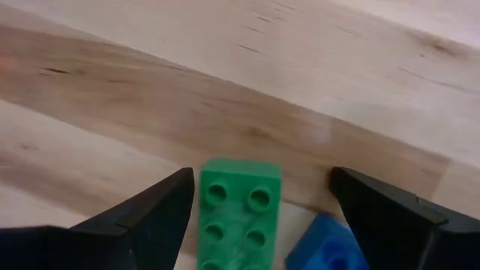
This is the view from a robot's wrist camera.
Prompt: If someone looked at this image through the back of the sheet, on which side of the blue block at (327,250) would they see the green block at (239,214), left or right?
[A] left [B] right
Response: B

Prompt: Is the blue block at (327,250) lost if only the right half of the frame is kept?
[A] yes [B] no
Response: B

